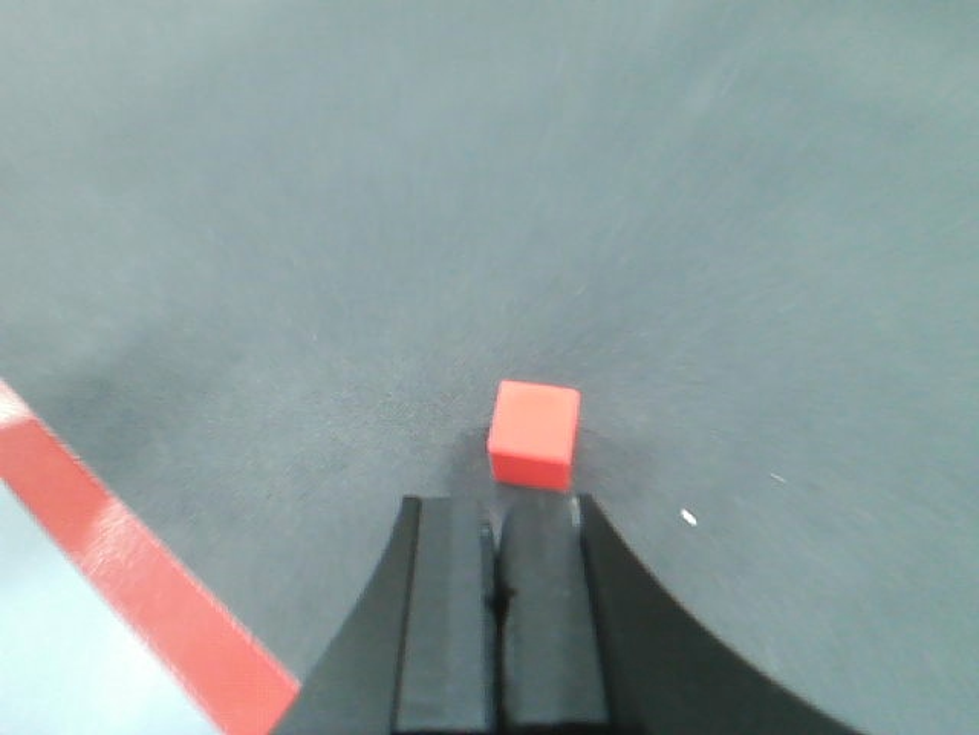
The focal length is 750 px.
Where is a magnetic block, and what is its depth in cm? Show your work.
Location: (536, 417)
Edges: (526, 485), (538, 384)
Size in the image = √((538 - 526)² + (485 - 384)²) = 102 px
Real size ≈ 4.5 cm
Depth = focal length × real size / size in the image = 750 × 4.5 / 102 = 33.1 cm
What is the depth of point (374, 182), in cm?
45.9
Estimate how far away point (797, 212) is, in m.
0.424
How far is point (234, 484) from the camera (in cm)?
34.9
